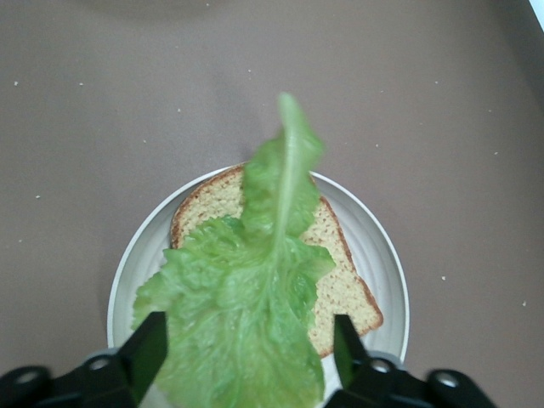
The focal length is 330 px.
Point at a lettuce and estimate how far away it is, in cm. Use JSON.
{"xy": [236, 295], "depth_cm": 18.6}
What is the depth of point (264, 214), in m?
0.188
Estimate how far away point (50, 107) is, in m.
0.233
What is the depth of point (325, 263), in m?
0.207
